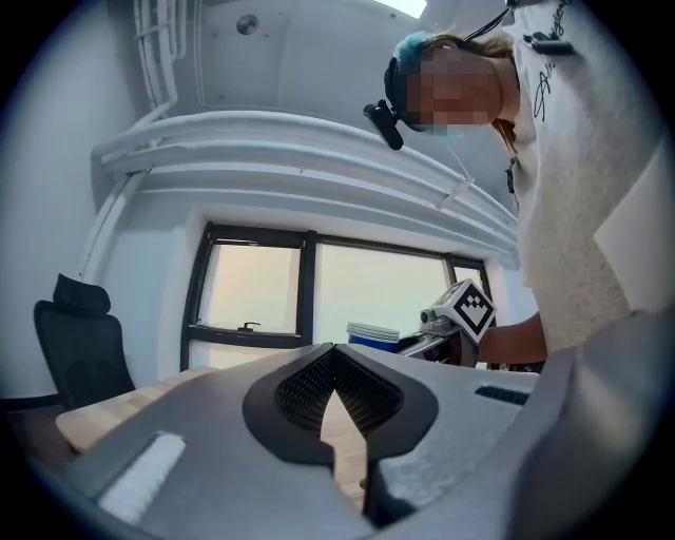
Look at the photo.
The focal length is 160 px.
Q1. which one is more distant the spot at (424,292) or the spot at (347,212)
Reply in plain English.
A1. The spot at (424,292) sits farther back.

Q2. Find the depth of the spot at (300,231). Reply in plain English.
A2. About 138.2 centimetres from the camera.

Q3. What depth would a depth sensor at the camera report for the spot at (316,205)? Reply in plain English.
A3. 118.4 centimetres from the camera.

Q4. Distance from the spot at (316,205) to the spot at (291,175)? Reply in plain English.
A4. 29.5 centimetres

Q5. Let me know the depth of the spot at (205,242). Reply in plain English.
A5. The depth is 110.0 centimetres.

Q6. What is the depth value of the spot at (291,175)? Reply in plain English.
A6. Looks like 107.4 centimetres.

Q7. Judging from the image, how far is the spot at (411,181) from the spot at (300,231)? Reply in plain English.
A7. It's about 101.3 centimetres.

